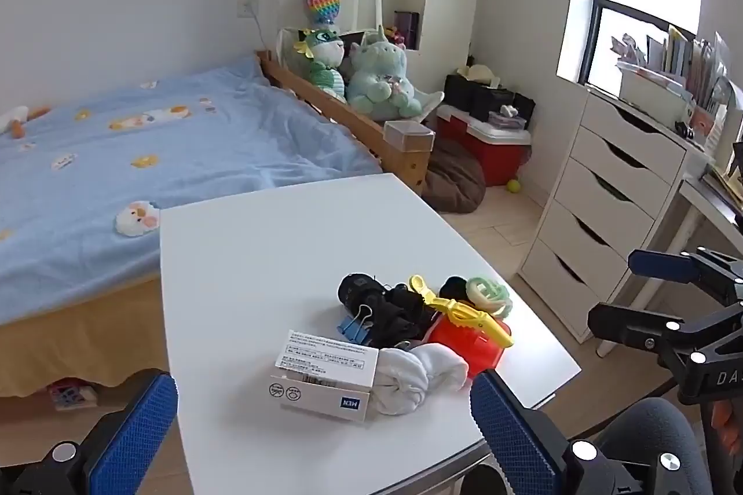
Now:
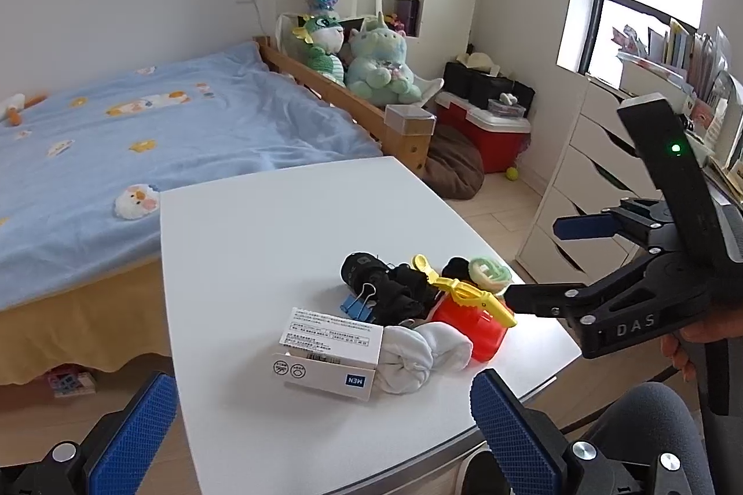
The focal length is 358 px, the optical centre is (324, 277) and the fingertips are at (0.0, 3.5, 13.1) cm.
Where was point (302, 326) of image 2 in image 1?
[298, 349]
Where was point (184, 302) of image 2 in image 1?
[183, 322]
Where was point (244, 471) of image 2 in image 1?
[241, 490]
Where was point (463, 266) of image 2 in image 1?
[461, 286]
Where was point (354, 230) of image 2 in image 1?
[352, 249]
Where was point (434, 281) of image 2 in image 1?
[430, 301]
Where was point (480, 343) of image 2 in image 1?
[476, 363]
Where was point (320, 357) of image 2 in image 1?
[315, 380]
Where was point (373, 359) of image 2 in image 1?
[368, 382]
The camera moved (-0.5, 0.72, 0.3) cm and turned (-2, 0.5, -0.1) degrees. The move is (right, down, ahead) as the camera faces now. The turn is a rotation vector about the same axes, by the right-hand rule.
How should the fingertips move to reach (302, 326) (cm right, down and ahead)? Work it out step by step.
In image 1: (298, 349)
Lens distortion: small
Without the rotation = (298, 349) rotated by (2, -0.5, 0.1) degrees = (295, 336)
Parallax in y = 336 - 326 = 10 px
Pixels from centre = 336 - 277 = 59 px
Depth = (focal length * move down - pixels from centre * move ahead) / parallax = (358 * 0.72 - 59 * 0.3) / 10 = (257.76 - 17.7) / 10 = 240.06 / 10 = 24.0 cm
Right of the camera = (x - centre x) * depth / focal length = (302 - 324) * 24.0 / 358 = -1.5 cm
Down from the camera = (y - centre y) * depth / focal length = (326 - 277) * 24.0 / 358 = 3.3 cm
Offset = (right, down, depth) - fingertips = (-1.5, 3.3, 24.0) - (0.0, 3.5, 13.1) = (-1.5, -0.2, 10.9) cm
Between the fingers? no
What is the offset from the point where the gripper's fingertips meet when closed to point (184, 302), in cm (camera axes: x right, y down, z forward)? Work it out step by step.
In image 1: (183, 322)
Lens distortion: small
Without the rotation = (183, 322) rotated by (2, -0.5, 0.1) degrees = (180, 309)
Parallax in y = 309 - 302 = 7 px, too small to triangulate
Depth by eye ~ 29.4 cm
Right of the camera ~ -12.2 cm
Down from the camera ~ 2.2 cm
Offset = (right, down, depth) - fingertips = (-12.2, 2.2, 29.4) - (0.0, 3.5, 13.1) = (-12.2, -1.3, 16.3) cm
Between the fingers? no
